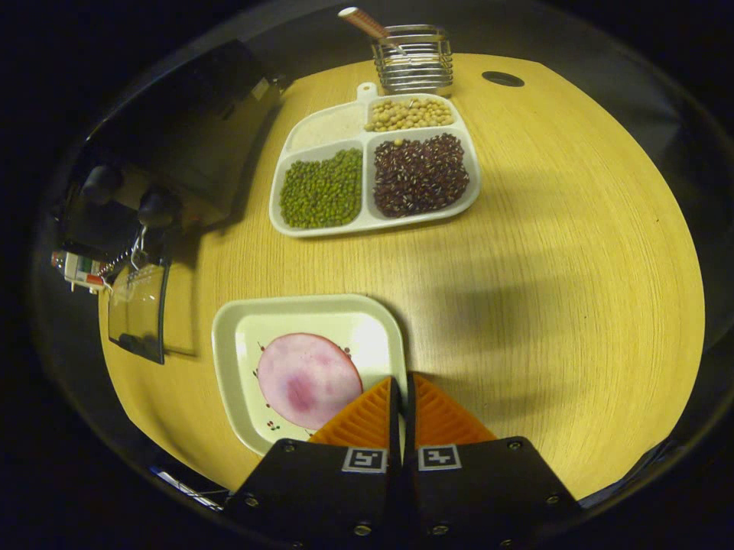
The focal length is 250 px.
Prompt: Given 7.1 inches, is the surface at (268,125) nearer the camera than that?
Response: no

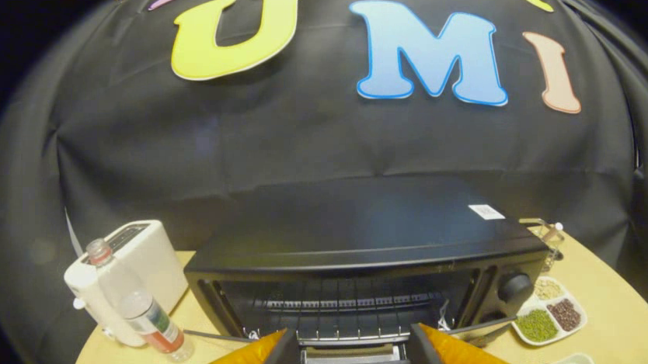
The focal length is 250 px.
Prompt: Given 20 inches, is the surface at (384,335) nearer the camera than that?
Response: yes

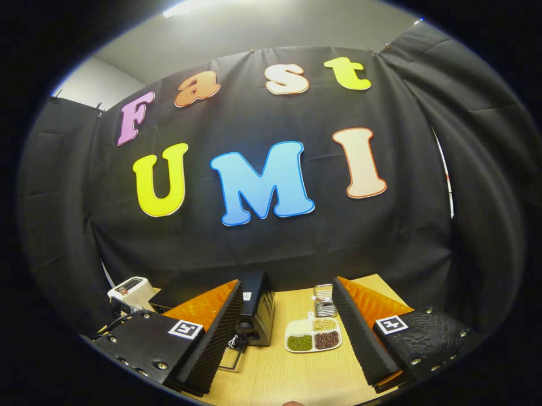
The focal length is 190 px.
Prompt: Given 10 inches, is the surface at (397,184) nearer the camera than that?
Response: no

